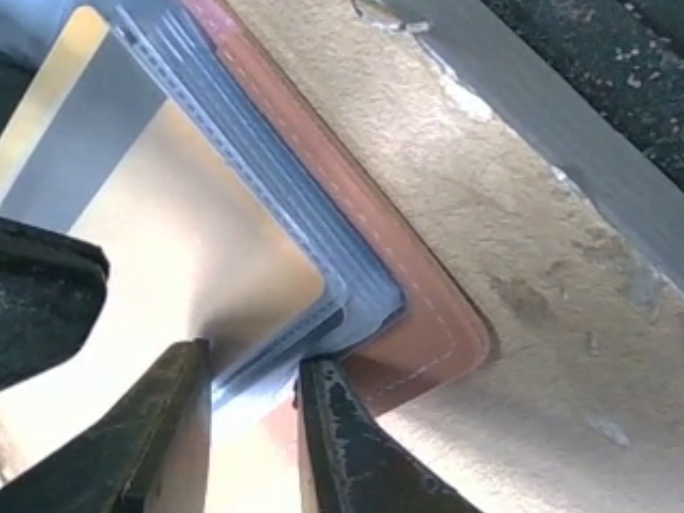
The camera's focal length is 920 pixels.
camera range to point 340,88 (cm): 12.4
camera range to point 396,402 (cm): 14.5
camera range to point 172,420 (cm): 10.6
